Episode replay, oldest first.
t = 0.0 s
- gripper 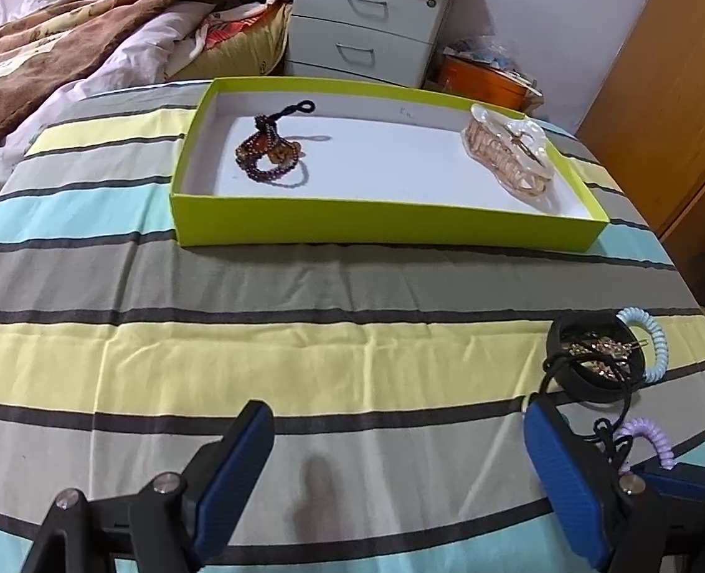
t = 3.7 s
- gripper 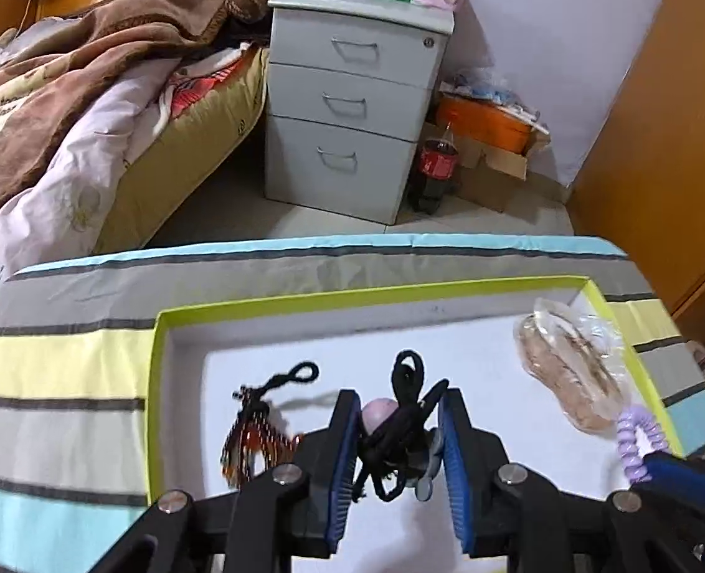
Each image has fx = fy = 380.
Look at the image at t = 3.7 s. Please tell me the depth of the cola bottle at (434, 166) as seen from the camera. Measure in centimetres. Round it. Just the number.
99
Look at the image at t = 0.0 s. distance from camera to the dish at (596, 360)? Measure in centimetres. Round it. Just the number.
17
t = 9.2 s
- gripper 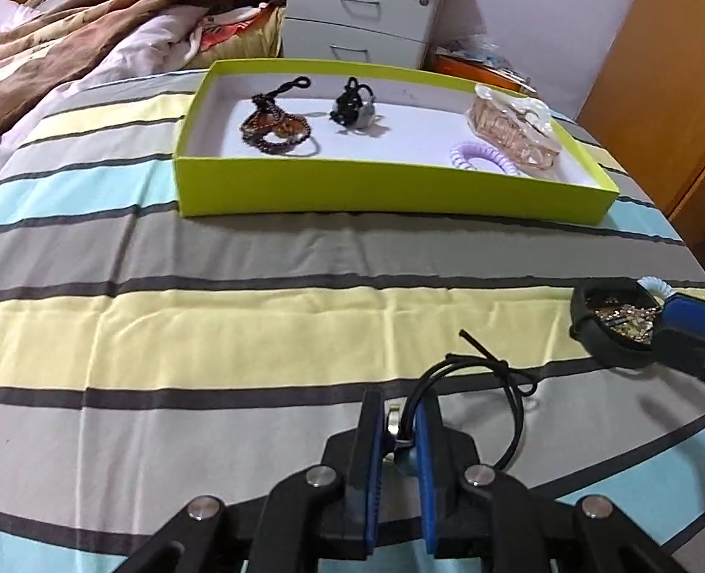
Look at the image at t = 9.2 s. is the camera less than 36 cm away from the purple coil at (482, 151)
Yes.
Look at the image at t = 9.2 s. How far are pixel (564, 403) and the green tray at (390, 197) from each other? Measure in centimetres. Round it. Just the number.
13
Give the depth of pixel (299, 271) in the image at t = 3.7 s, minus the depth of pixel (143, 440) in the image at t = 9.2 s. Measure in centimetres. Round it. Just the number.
14
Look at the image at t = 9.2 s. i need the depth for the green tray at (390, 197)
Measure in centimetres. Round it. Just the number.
19
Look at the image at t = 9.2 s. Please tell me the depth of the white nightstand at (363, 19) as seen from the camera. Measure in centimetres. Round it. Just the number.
80
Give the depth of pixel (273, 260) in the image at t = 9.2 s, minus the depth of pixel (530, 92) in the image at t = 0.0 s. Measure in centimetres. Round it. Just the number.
-86
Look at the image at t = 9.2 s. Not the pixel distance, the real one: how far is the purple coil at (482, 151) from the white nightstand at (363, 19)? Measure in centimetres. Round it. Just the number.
80
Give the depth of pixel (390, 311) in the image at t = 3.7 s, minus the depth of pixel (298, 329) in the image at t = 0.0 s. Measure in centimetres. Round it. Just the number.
4
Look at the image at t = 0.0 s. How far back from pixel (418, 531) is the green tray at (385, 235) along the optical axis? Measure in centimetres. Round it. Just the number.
8
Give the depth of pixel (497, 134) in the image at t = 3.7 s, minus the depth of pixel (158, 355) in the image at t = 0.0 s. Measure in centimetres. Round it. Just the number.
85
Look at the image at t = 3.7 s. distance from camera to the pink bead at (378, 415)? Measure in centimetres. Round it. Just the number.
11
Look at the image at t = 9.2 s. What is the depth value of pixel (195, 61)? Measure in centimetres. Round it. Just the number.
66
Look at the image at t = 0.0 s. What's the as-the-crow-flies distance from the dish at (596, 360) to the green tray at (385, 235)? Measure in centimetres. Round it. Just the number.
13
